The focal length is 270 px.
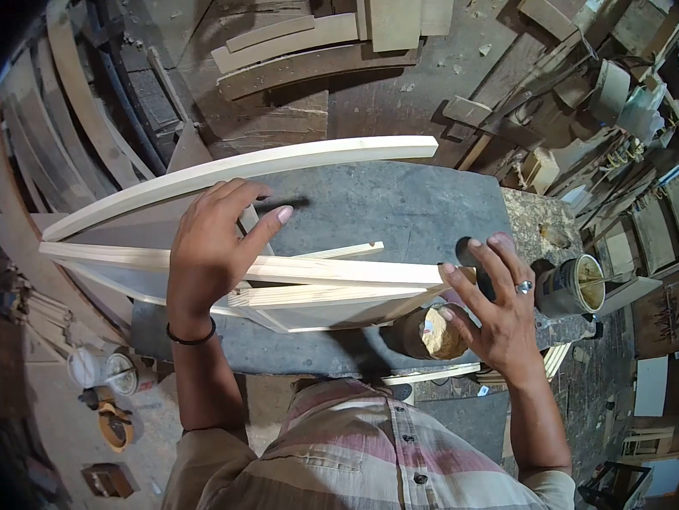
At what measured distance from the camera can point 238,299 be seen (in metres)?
0.256

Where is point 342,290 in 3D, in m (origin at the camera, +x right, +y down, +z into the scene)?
(0.002, 0.036, 0.264)

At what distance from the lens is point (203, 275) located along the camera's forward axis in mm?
198

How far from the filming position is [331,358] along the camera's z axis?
0.578 metres

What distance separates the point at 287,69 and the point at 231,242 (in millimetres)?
582

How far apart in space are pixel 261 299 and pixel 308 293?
0.048m

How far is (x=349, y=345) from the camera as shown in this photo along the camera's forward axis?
0.997 metres

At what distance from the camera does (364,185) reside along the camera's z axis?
2.458 feet

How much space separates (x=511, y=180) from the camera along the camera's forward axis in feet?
3.345

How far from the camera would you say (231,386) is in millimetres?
273

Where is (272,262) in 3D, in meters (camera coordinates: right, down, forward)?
(-0.063, 0.006, 0.244)

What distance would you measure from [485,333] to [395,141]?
25.3 cm

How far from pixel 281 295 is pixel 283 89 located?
0.728m

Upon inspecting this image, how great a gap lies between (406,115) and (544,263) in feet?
2.371

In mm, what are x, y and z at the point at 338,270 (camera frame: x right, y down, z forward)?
(-1, 14, 247)

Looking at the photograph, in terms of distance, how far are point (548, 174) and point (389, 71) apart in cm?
81.4

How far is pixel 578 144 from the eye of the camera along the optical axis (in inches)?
31.63

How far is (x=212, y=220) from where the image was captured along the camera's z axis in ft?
0.660
